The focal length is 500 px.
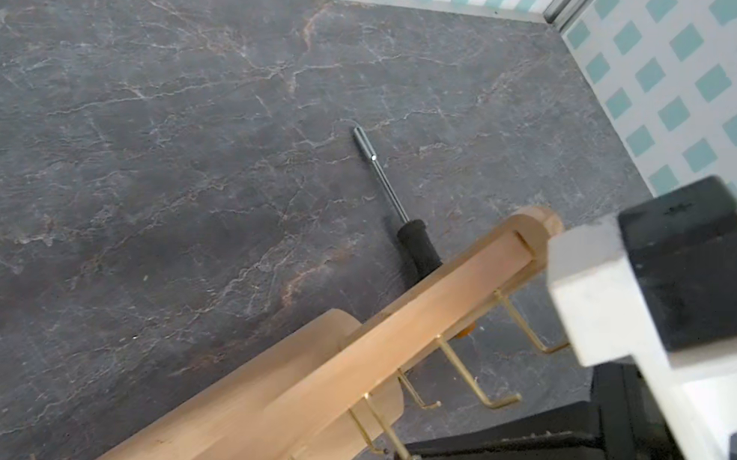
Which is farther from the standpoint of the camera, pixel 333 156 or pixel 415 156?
pixel 415 156

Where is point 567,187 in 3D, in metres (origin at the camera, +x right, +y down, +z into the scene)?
(0.217, -0.040, 0.596)

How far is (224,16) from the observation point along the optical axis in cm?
47.9

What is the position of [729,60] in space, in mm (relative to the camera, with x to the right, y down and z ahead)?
(419, -180, 666)

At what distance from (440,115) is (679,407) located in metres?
0.450

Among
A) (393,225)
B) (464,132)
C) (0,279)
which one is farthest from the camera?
(464,132)

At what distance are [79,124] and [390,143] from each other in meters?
0.269

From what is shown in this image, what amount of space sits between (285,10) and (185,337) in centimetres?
34.1

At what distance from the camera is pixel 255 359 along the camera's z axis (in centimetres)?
32.8

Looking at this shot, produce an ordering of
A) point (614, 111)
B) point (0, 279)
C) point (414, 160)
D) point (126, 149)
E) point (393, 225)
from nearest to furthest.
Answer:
point (0, 279) < point (126, 149) < point (393, 225) < point (414, 160) < point (614, 111)

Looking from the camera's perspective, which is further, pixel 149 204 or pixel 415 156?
pixel 415 156

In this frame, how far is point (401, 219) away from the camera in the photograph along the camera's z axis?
44.1cm

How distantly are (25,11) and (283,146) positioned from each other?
0.216 metres

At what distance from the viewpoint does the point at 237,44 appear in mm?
469

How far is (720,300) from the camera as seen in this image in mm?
124

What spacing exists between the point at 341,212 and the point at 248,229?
0.086 meters

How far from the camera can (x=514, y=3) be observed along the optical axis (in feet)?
2.557

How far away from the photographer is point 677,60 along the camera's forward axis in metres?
0.713

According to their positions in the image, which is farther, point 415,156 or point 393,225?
point 415,156

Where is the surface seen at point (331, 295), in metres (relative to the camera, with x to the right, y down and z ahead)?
(-0.030, 0.048, 0.384)

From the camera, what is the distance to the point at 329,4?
562 mm

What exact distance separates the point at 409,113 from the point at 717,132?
40.7cm

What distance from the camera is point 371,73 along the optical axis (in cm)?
53.7
